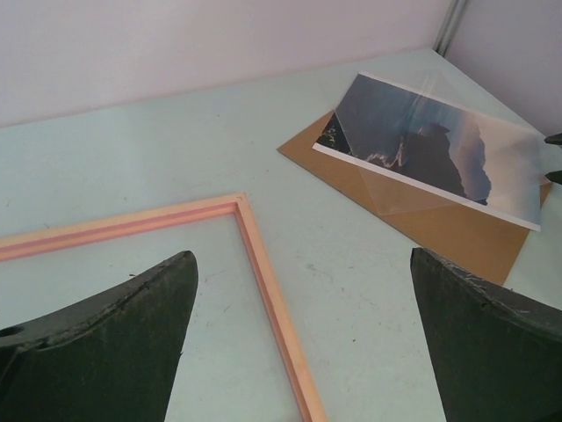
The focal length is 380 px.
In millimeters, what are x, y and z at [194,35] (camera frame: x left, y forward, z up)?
(147, 653, 299)

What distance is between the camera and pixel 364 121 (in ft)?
2.326

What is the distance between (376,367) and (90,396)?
406mm

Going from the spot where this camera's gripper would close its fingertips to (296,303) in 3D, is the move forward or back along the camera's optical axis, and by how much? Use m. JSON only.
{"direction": "forward", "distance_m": 0.324}

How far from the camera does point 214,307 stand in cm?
46.2

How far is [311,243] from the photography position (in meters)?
0.530

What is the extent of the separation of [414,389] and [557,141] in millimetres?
441

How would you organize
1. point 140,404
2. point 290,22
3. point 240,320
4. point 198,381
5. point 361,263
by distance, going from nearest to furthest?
point 140,404, point 198,381, point 240,320, point 361,263, point 290,22

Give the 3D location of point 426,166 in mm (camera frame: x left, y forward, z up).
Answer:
(-255, 645, 78)

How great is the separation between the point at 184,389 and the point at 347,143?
460 millimetres

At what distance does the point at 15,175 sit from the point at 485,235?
0.703 metres

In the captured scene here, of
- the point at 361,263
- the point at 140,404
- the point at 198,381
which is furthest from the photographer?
the point at 361,263

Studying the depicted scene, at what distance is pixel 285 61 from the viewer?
779mm

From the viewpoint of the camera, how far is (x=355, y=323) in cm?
46.1

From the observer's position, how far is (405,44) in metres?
0.898

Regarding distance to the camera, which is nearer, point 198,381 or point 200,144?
point 198,381

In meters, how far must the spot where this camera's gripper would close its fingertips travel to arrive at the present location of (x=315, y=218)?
0.412

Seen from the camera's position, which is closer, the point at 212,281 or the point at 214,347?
the point at 214,347

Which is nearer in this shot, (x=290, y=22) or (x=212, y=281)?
(x=212, y=281)

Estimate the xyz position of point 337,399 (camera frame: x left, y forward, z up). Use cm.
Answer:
(-6.2, 40.6, -20.5)

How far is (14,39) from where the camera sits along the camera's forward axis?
547 mm

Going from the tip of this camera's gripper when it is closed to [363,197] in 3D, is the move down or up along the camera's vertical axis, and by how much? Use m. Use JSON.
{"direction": "up", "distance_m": 0.040}

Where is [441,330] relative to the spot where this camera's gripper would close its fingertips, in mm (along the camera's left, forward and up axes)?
(-41, -37, -18)

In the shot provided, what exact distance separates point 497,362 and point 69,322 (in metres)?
0.090

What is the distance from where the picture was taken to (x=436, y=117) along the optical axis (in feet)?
2.418

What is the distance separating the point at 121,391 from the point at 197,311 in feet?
1.239

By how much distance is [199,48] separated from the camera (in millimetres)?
675
